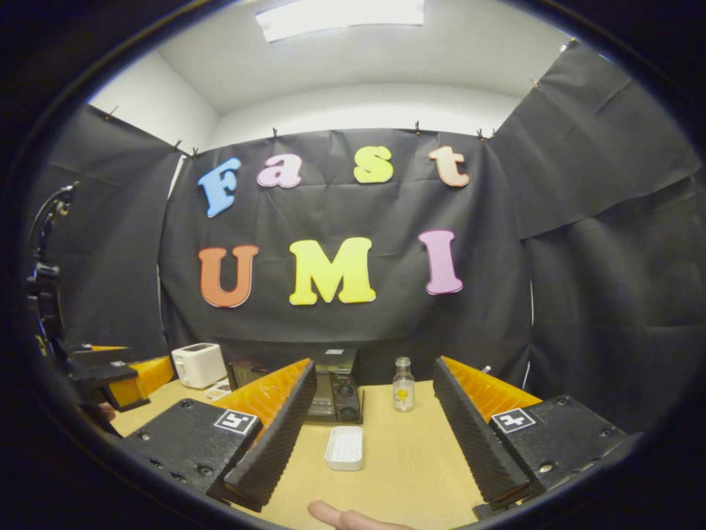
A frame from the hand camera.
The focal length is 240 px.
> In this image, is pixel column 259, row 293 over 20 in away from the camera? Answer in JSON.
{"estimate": true}
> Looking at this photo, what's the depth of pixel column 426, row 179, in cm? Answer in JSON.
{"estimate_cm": 102.1}
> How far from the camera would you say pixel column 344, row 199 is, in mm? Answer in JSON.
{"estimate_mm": 1045}
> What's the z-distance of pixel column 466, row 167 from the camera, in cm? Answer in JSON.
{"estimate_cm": 101.9}
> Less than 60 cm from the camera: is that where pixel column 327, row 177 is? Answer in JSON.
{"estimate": false}
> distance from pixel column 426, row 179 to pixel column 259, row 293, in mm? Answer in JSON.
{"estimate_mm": 967}
